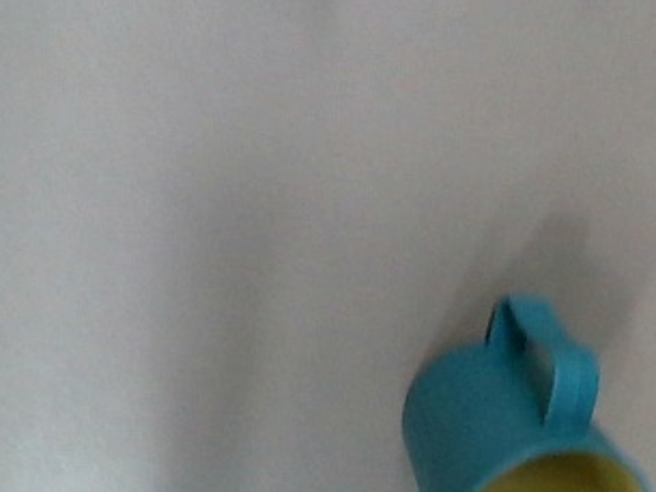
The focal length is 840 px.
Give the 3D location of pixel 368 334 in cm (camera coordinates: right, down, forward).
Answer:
(1.8, 3.8, 35.9)

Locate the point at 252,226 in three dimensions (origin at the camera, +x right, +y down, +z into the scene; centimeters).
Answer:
(-2.9, -0.8, 34.3)

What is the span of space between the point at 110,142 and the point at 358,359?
134mm

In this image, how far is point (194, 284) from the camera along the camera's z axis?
0.348 meters

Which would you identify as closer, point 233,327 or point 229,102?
point 229,102

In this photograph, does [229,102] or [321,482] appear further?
[321,482]

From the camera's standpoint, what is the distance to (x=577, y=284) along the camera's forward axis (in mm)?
362

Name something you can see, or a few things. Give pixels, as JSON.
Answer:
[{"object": "cup", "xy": [521, 488]}]

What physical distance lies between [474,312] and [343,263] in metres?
0.062

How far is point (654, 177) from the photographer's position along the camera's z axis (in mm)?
352

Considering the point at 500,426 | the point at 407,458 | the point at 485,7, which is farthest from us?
the point at 407,458

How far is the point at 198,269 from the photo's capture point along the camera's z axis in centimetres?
34.6

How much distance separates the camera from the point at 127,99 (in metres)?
0.326

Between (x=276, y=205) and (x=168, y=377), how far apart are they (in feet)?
0.286

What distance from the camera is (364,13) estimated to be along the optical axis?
323 millimetres

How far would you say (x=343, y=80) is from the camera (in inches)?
13.00

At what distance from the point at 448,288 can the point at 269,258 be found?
0.077 m

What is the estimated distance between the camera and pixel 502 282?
358 mm
